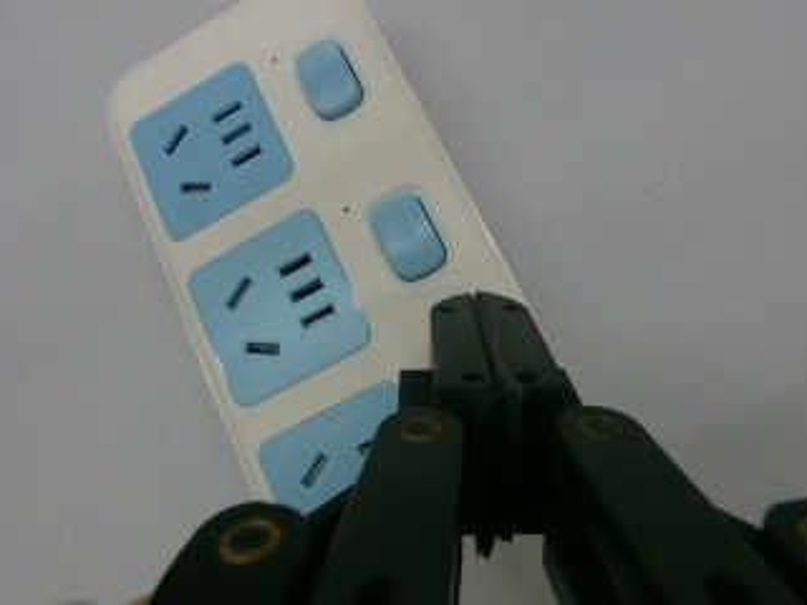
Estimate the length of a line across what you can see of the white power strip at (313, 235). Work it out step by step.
True size ≈ 6.8 cm
Edge pixels: (179, 310), (447, 163)
Apparent size = √((447 − 179)² + (310 − 163)²) = 306 px
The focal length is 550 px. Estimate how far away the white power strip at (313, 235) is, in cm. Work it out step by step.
Distance from the camera = focal length × true size / apparent size = 550 × 6.8 / 306 = 12.2 cm
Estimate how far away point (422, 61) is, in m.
0.152
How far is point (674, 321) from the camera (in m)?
0.131
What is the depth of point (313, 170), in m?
0.122
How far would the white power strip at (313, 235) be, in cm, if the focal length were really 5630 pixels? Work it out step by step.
Distance from the camera = focal length × true size / apparent size = 5630 × 6.8 / 306 = 125.1 cm
